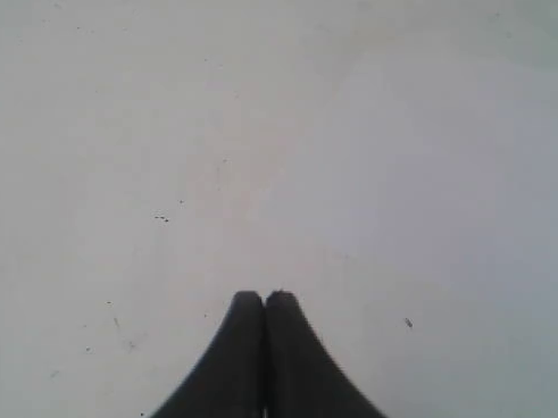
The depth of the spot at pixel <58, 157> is 36.1 cm.
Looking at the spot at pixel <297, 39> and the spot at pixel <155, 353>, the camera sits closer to the spot at pixel <155, 353>.
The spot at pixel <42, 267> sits 29.4 cm from the camera.
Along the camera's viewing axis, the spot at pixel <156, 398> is 24.0 cm out.
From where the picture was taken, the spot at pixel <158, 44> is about 46.3 cm away.
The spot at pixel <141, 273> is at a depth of 28.8 cm.
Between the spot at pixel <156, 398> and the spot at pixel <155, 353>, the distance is 2.1 cm.
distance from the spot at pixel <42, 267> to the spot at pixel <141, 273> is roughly 5.4 cm
